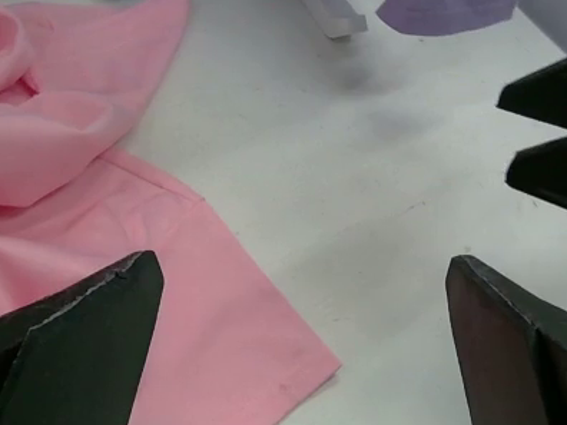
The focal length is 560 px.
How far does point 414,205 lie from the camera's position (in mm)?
426

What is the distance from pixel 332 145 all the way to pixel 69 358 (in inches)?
13.72

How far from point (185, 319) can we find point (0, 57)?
0.19 m

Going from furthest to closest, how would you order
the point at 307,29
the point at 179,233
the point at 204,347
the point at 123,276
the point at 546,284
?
1. the point at 307,29
2. the point at 546,284
3. the point at 179,233
4. the point at 204,347
5. the point at 123,276

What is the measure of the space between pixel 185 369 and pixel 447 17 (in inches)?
11.07

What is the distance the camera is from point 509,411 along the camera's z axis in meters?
0.10

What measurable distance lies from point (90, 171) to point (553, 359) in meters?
0.32

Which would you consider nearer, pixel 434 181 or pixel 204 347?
pixel 204 347

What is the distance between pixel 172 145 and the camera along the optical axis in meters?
0.39

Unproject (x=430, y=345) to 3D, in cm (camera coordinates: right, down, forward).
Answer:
(9.7, 8.7, 36.4)

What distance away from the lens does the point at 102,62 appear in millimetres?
401

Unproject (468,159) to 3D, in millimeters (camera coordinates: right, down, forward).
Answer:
(161, -46, 476)

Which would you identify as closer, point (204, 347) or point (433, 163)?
point (204, 347)

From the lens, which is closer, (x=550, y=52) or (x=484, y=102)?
(x=484, y=102)

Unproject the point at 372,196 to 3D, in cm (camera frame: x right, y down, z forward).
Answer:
(6.7, -1.2, 41.7)

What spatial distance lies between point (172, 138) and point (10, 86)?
10.2cm

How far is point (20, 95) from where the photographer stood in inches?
14.18

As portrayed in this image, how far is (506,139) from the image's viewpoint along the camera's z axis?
508mm

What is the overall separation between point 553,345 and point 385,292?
29.7 cm

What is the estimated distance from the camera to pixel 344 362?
13.36 inches

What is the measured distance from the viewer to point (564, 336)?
0.09 m

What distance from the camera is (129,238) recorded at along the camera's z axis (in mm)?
338

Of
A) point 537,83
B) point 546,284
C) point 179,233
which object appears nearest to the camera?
point 537,83
